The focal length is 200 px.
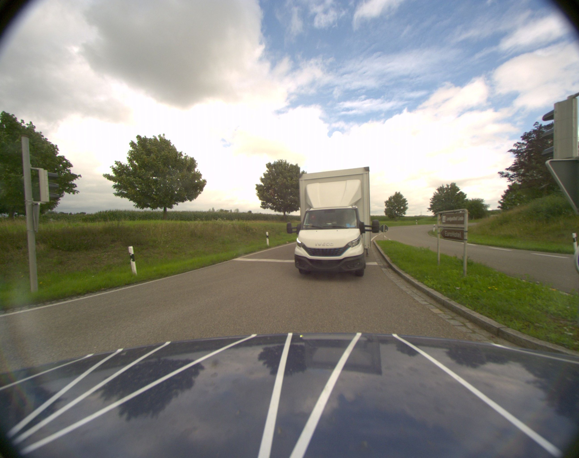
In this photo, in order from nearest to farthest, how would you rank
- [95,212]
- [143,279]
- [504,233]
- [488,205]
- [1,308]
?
[1,308]
[143,279]
[504,233]
[95,212]
[488,205]

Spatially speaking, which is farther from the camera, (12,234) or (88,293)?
(12,234)

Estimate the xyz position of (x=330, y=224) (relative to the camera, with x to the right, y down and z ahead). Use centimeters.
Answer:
(151, -25, 775)

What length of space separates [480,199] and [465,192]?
13.0m

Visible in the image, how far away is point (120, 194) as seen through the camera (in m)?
20.3

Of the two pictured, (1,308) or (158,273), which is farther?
(158,273)

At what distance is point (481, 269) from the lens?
22.4 feet

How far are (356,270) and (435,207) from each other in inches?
2626

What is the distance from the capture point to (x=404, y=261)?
7598 mm

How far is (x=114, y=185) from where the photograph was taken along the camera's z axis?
20441 millimetres

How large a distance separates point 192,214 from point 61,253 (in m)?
27.3

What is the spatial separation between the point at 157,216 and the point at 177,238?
22708mm

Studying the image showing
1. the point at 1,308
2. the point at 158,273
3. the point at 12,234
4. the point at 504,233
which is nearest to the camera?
the point at 1,308

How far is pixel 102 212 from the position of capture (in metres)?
27.9

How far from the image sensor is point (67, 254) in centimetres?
791

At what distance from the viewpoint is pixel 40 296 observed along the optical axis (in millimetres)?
4843

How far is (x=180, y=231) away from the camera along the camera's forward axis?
504 inches

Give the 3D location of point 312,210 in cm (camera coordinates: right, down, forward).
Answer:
(81, -79, 765)

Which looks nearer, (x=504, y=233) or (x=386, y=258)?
(x=386, y=258)

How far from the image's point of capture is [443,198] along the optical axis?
57662mm

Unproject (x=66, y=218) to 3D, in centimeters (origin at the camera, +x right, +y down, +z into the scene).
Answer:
(-3333, -184, 3024)

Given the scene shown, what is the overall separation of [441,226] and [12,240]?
48.8ft

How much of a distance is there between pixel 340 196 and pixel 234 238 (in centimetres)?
1053
